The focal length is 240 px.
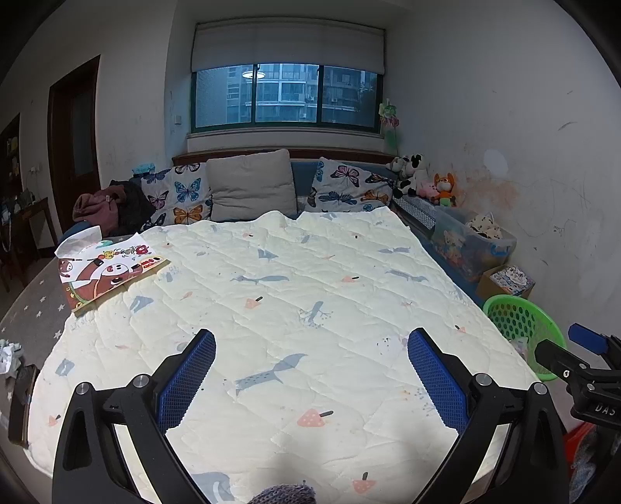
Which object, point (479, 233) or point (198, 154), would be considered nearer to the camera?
point (479, 233)

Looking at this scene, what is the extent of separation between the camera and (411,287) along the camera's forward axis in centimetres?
42.0

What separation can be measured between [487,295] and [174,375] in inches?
44.35

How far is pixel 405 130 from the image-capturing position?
1794 mm

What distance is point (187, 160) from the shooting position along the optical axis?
5.679ft

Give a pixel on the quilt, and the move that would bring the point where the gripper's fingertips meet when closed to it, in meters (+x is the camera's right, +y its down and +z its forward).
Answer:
[311,291], offset (0.003, 0.011, 0.273)

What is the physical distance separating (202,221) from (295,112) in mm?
2095

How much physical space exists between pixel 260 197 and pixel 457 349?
58.56 inches

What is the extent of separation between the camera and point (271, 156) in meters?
1.521

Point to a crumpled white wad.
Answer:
(8,355)

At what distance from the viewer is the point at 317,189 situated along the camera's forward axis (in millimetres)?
1637

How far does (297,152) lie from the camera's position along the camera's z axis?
6.036ft

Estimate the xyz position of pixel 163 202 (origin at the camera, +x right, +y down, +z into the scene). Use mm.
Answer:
(-1045, -437, 1438)

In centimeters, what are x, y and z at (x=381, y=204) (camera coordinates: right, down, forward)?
(50.9, -42.2, 160.4)

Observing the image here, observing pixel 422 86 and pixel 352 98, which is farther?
pixel 352 98

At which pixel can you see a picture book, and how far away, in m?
(109, 268), 0.397 m

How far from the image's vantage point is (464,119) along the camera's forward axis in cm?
108.4

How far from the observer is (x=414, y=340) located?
0.093m

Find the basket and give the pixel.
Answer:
(516, 318)

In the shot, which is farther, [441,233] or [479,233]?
[441,233]

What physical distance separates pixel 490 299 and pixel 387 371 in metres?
0.370
